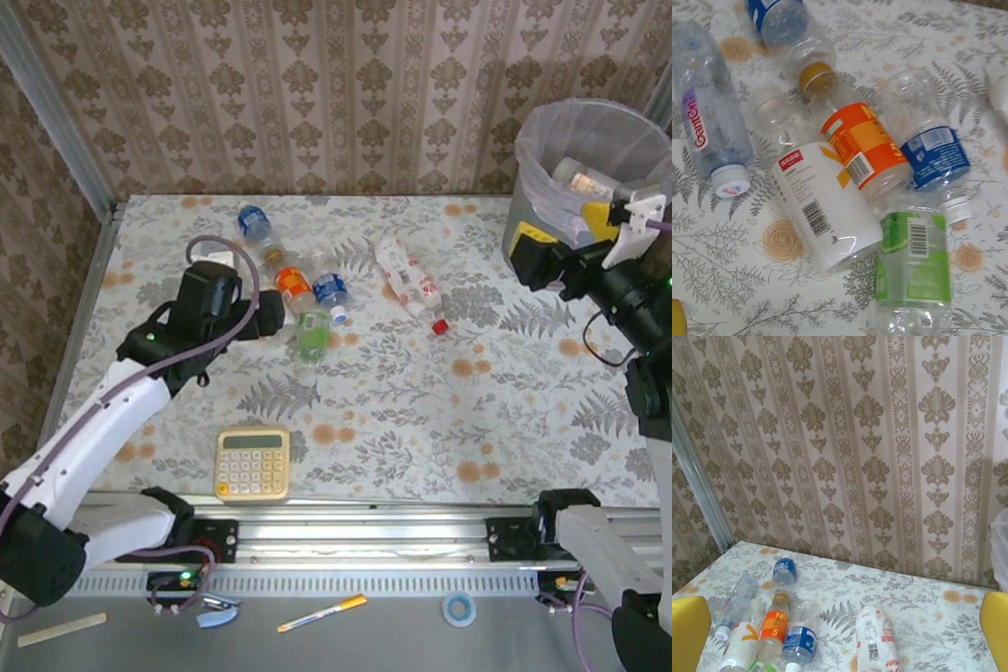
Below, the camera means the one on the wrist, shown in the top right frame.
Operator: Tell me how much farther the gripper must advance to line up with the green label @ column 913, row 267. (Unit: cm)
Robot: 13.9 centimeters ahead.
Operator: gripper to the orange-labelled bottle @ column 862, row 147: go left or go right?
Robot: Should be right.
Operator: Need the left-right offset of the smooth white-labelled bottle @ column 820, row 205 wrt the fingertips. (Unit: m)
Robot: 0.018 meters left to line up with the smooth white-labelled bottle @ column 820, row 205.
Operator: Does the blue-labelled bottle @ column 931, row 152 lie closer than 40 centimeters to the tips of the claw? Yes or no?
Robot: yes
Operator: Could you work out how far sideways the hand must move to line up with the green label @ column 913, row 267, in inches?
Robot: Roughly 2.2 inches right.
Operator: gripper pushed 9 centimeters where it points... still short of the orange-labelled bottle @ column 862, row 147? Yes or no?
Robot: yes
